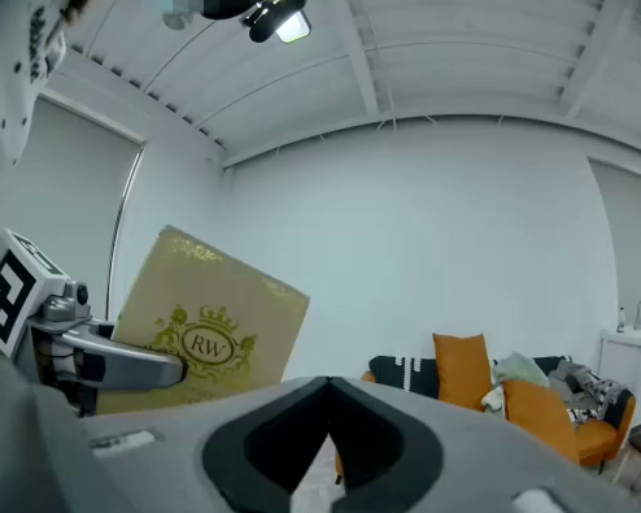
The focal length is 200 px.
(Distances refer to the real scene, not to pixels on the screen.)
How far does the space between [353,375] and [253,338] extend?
4.694 feet

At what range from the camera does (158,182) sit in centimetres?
167.9

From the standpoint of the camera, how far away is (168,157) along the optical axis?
175.4 centimetres

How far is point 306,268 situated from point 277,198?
34.33 inches

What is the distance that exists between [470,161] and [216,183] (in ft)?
9.118

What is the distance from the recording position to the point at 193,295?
155mm

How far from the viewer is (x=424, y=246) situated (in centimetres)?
133.7

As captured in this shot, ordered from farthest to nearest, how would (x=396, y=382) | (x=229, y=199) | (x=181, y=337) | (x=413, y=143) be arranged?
1. (x=229, y=199)
2. (x=413, y=143)
3. (x=396, y=382)
4. (x=181, y=337)

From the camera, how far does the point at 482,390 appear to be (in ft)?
2.503

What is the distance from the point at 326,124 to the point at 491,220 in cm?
175.9

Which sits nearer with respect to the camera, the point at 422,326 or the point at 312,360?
the point at 422,326

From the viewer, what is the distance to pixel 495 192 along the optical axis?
1192mm

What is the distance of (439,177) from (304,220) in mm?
1218

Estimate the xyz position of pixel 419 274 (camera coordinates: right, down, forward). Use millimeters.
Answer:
(706, 119, 1304)

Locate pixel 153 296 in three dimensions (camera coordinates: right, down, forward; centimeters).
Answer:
(-14.3, 3.0, 14.0)

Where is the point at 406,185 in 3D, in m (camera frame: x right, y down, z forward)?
(0.697, -0.599, 1.511)

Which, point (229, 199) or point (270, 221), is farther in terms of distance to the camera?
point (229, 199)

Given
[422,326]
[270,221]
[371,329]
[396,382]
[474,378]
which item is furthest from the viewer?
[270,221]

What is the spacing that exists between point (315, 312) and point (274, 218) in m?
1.035

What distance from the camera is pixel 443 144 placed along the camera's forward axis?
57.45 inches

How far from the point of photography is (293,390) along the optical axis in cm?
8.4

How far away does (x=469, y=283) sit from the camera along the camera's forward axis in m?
1.141

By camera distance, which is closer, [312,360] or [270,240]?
[312,360]
